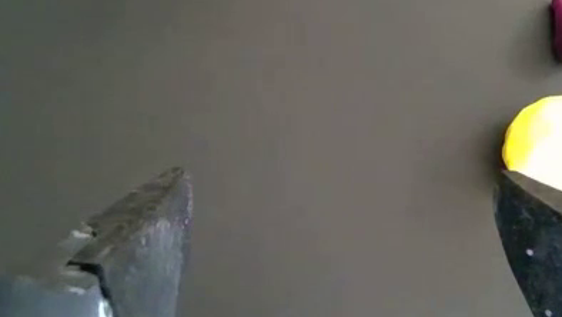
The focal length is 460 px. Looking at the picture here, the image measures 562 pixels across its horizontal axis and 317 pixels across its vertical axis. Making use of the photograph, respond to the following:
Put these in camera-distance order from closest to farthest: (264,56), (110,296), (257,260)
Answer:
1. (110,296)
2. (257,260)
3. (264,56)

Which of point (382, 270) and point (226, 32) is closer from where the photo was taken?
point (382, 270)

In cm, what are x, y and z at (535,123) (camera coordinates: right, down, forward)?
(14.8, -2.0, 25.7)

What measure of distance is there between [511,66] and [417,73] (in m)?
0.07

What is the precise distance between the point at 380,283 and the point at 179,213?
18.9cm

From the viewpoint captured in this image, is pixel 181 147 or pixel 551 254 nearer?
pixel 551 254

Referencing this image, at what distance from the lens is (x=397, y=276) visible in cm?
25.9

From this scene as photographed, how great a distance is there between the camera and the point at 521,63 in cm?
30.8

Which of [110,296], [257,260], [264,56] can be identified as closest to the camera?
[110,296]

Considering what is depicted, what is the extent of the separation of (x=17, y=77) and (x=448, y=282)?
0.27 m

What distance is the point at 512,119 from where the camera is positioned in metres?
0.29

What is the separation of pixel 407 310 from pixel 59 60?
24.6cm

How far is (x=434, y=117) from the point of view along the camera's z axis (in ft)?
0.95

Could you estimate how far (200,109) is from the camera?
27.6 centimetres

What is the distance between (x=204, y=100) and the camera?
27.8 cm

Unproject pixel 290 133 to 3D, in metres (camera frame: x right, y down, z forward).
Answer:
(0.006, -0.015, 0.276)

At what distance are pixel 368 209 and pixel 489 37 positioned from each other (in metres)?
0.16

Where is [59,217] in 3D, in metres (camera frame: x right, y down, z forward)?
(-0.115, 0.030, 0.249)

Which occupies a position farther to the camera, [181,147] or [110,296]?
[181,147]

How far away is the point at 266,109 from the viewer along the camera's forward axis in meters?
0.28

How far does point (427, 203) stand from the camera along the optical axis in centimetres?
27.2

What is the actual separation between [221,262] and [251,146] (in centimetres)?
6.6

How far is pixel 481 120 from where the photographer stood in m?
0.29
